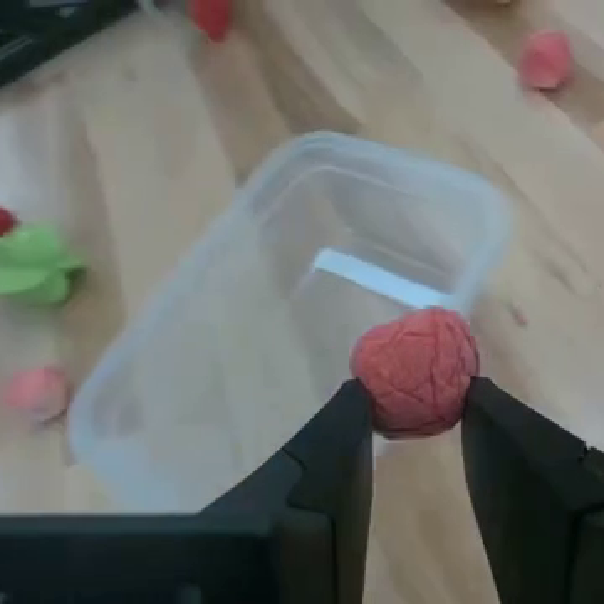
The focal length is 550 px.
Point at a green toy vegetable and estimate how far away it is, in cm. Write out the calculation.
Location: (29, 267)
Opposite edges: (25, 225), (25, 301)
Size in pixels = 301 − 225 = 76 px
Real size ≈ 4.5 cm
Depth = focal length × real size / size in pixels = 550 × 4.5 / 76 = 32.6 cm
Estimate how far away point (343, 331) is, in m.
0.26
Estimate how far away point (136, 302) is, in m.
0.31
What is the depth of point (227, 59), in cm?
40.7
